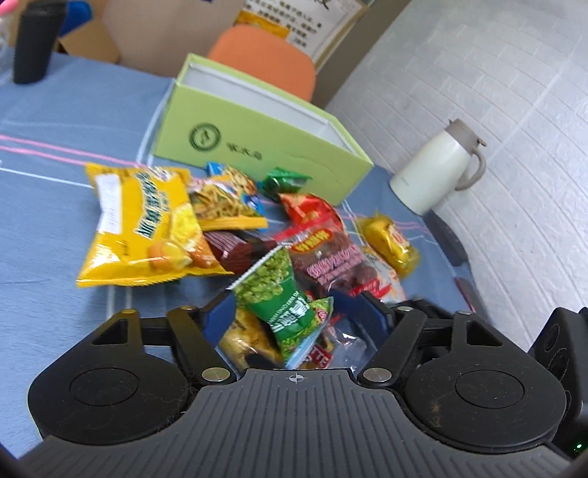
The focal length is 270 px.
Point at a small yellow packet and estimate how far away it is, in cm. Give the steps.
Pixel: (390, 239)
Endpoints: (364, 217), (415, 269)
Apparent span = √((415 - 364)² + (269 - 217)²) = 73 px
Physical span ≈ 11.0 cm
Depth = focal length × physical span / apparent span = 270 × 11.0 / 73 = 40.7 cm
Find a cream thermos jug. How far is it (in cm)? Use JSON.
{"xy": [437, 173], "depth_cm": 58.8}
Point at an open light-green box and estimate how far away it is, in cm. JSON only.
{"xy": [257, 136], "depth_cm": 29.4}
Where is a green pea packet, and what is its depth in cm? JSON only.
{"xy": [279, 294], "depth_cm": 16.3}
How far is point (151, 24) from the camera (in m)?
0.538
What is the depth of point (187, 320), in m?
0.088
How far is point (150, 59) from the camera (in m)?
0.619
